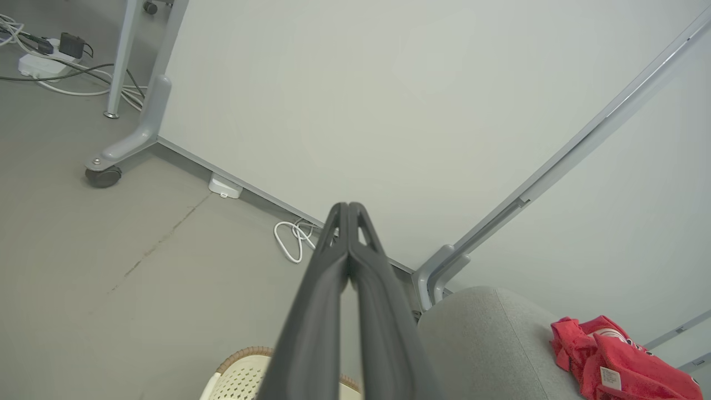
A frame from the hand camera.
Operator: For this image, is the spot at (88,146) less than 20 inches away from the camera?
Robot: nope
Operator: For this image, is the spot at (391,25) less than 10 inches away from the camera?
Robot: nope
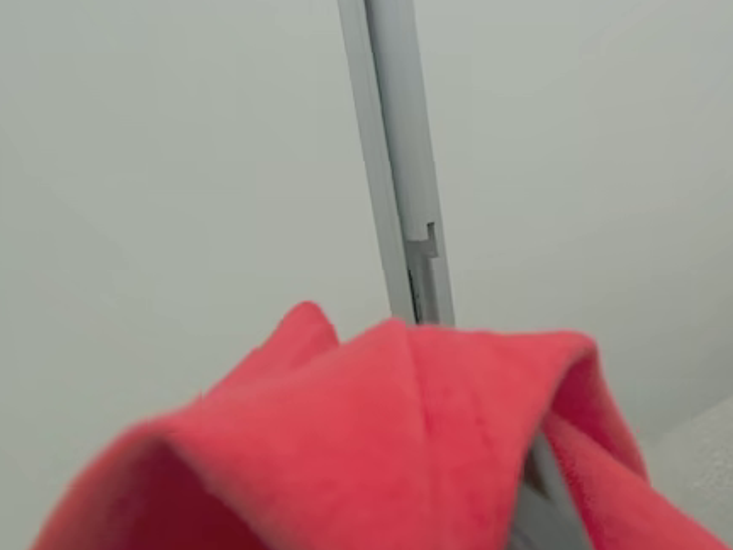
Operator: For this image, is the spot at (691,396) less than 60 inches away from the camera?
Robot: yep
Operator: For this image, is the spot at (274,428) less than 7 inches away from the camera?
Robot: yep
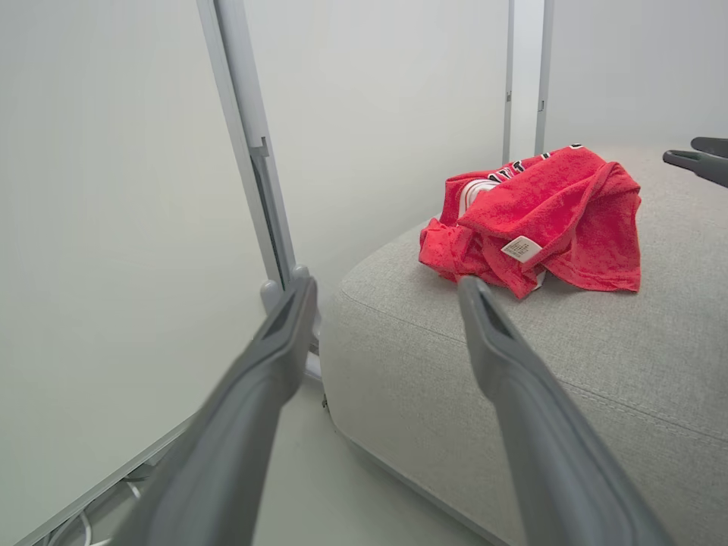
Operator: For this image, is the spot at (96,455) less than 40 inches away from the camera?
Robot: yep
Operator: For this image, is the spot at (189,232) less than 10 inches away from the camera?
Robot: nope
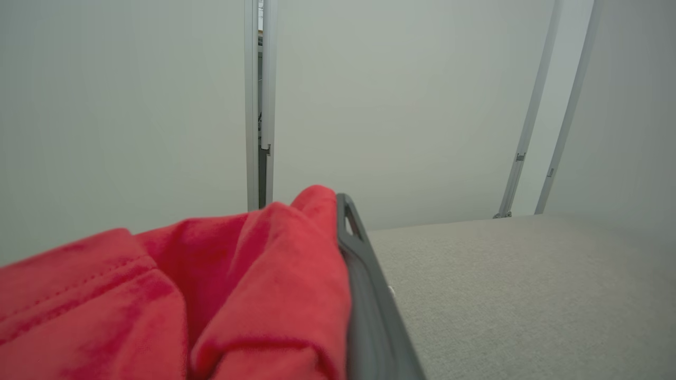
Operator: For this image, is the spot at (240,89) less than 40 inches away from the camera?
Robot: yep
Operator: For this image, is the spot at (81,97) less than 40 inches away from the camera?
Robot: yep
